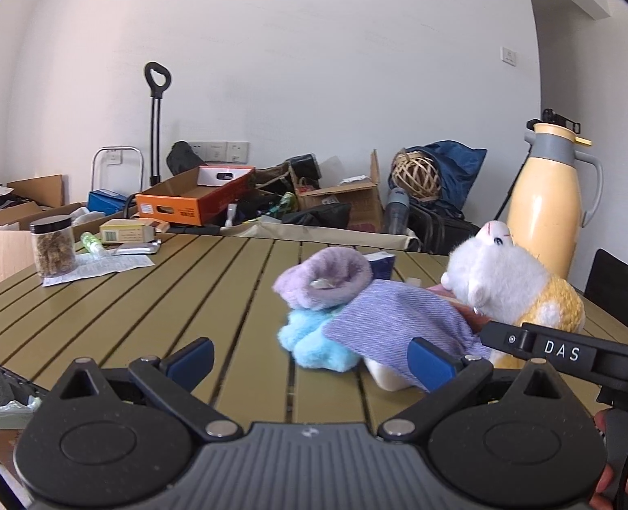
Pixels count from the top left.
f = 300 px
**Question:** How much distance lies between the small box seen at x=127, y=231 and the cloth seen at x=399, y=323, point to point? Use cm. Round it.
**Answer:** 57 cm

**Question:** How much distance lies between the jar seen at x=54, y=246 and the fuzzy sock seen at x=326, y=282, point to point? Use cm. Round it.
**Answer:** 45 cm

**Question:** How much distance lies between the slatted table seen at x=159, y=303 and the plush toy seen at x=512, y=287, point to point? Use cm. Round it.
**Answer:** 37 cm

**Question:** How much distance lies between the thermos seen at x=549, y=197 and pixel x=310, y=98, point to point? Use cm. Round it.
**Answer:** 98 cm

**Question:** How much distance lies between pixel x=111, y=72 and pixel x=308, y=216, point to point? Use cm. Round it.
**Answer:** 123 cm

**Question:** How much distance lies between pixel x=373, y=160 and pixel x=496, y=158, point to point? Use cm. Round it.
**Answer:** 73 cm

**Question:** From where the camera is, is the plush toy seen at x=512, y=287 the more distant one compared to the slatted table seen at x=159, y=303?
**Answer:** No

**Question:** does the small box seen at x=127, y=231 sit closer to the lens than the thermos seen at x=549, y=197 does
**Answer:** No

